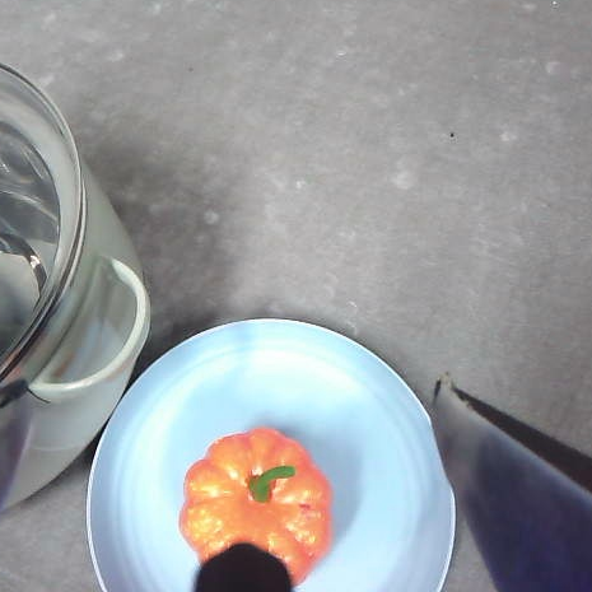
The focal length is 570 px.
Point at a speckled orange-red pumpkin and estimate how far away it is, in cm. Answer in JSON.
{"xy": [256, 490], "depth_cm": 28.0}
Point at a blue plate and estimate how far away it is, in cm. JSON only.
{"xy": [298, 378], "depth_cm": 36.1}
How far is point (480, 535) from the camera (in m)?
0.111
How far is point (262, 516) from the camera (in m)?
0.281
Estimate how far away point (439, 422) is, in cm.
12.7
